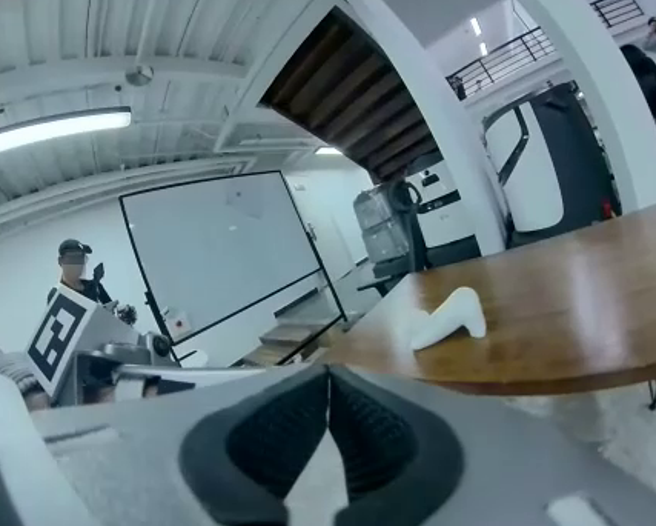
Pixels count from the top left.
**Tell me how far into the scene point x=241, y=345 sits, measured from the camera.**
2.85 meters

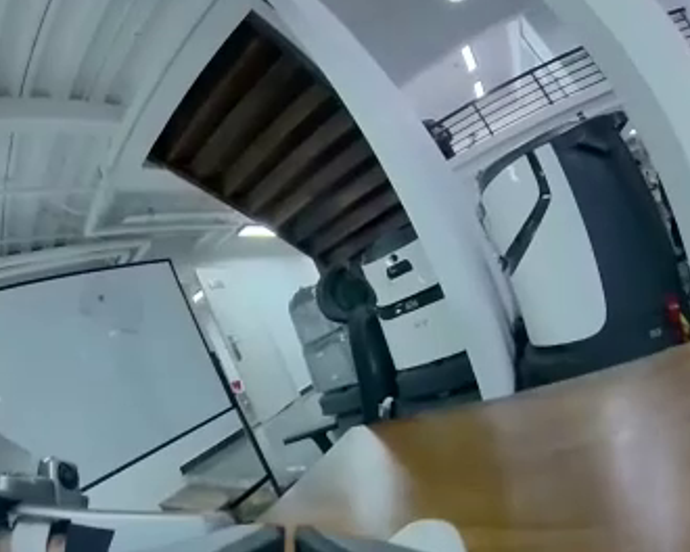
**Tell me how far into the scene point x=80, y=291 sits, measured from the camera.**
1.12 meters

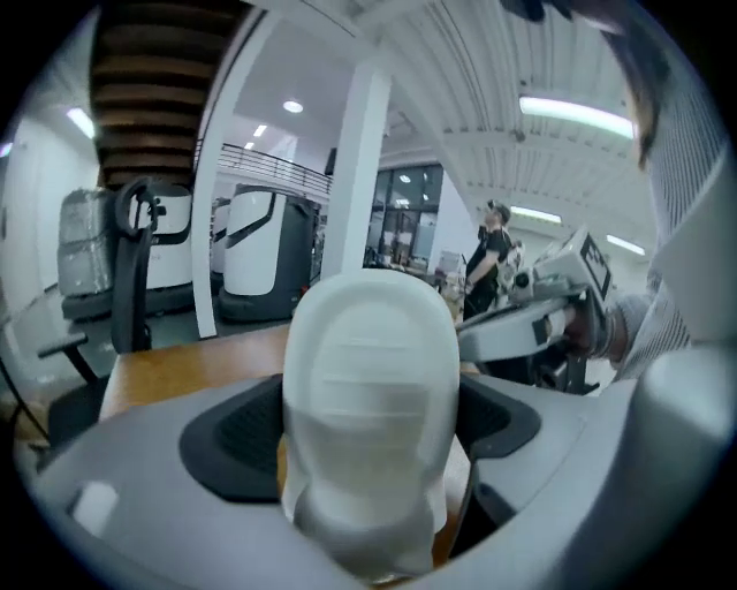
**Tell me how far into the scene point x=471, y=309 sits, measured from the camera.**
1.50 meters

